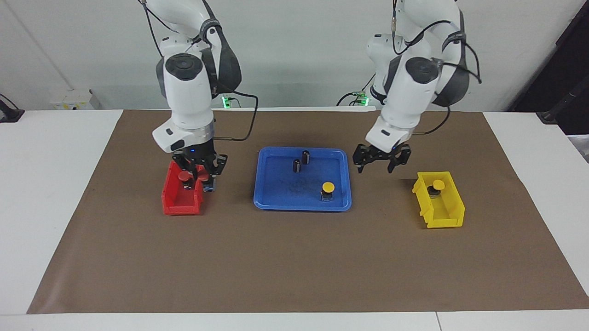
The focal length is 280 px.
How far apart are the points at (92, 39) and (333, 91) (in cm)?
146.6
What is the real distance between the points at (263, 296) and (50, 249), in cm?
67.7
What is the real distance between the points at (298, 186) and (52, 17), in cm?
160.0
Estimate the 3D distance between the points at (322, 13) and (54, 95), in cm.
179.1
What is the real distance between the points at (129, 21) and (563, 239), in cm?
212.9
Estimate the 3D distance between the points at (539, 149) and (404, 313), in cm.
92.3
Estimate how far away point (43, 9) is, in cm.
143.5
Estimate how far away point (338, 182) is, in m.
1.033
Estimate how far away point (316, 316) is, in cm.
77.6
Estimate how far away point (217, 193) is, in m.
0.997
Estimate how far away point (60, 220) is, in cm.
92.5
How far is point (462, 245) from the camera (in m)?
0.904
